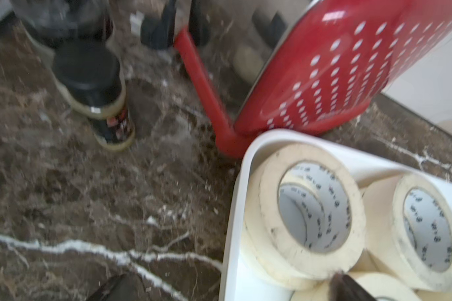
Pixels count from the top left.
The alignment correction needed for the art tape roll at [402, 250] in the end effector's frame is 0.17 metres to the right and 0.09 metres down.
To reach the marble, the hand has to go left.
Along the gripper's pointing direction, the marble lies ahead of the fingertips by 0.10 metres.
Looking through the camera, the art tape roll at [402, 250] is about 0.22 metres away.
